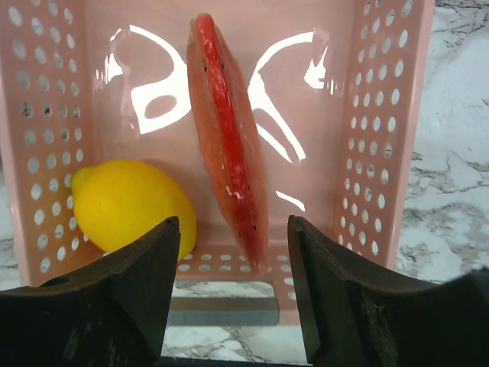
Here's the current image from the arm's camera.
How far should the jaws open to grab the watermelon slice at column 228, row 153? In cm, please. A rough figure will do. 4 centimeters
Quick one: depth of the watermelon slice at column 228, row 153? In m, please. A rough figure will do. 0.18 meters
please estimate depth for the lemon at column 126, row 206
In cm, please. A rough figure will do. 18 centimeters
